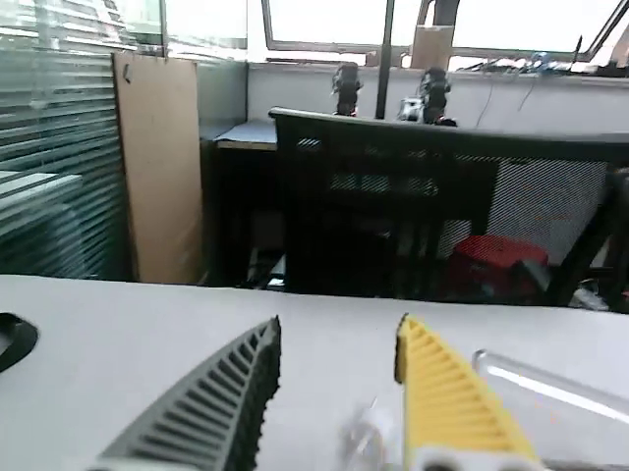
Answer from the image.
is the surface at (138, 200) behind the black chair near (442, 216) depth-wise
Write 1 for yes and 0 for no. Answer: 1
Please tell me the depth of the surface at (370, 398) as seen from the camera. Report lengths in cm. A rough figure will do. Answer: 35 centimeters.
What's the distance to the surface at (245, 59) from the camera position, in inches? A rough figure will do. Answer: 79 inches.
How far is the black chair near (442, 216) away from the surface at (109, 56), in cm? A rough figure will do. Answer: 75 centimeters.
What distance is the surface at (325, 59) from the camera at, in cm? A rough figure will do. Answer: 220 centimeters.
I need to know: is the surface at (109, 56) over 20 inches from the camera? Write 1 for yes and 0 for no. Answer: 1
